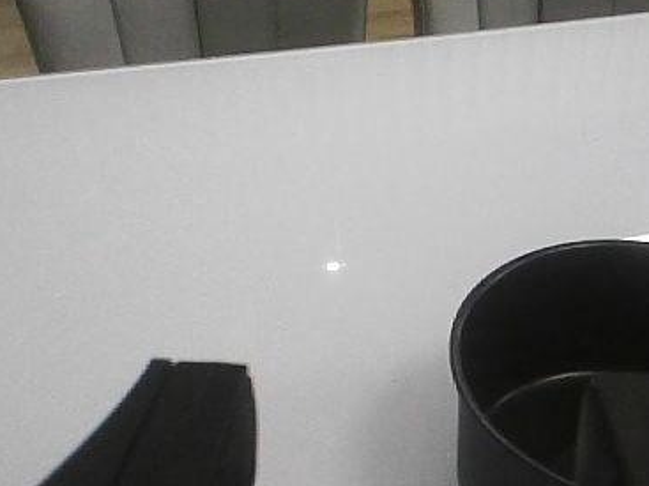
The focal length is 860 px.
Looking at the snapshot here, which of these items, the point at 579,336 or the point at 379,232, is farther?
the point at 379,232

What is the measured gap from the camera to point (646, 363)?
1.457 ft

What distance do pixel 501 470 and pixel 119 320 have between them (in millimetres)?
292

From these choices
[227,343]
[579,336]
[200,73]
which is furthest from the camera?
[200,73]

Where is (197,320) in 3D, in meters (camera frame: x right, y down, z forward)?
(-0.076, 0.047, 0.540)

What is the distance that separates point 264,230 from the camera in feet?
2.017

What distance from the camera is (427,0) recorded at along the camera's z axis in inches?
48.05

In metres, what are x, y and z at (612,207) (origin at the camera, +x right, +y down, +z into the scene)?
(0.207, -0.025, 0.607)

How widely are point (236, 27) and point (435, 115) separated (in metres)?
0.656

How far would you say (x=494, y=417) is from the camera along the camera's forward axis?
0.435 meters

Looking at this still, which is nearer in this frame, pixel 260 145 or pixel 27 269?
pixel 27 269

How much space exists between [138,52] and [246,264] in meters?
0.807

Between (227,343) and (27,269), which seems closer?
(227,343)

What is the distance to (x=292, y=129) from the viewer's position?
2.425ft

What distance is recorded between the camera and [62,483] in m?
0.089

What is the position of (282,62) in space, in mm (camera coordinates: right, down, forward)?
(-41, -177, 856)

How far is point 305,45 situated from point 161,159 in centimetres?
63.6

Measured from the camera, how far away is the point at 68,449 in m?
0.464

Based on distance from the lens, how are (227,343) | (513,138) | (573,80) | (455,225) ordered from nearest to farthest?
(227,343), (455,225), (513,138), (573,80)

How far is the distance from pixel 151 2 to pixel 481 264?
0.877 meters

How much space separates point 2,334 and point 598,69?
0.561 m

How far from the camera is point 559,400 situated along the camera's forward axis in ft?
1.457

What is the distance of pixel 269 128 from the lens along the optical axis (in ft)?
2.444
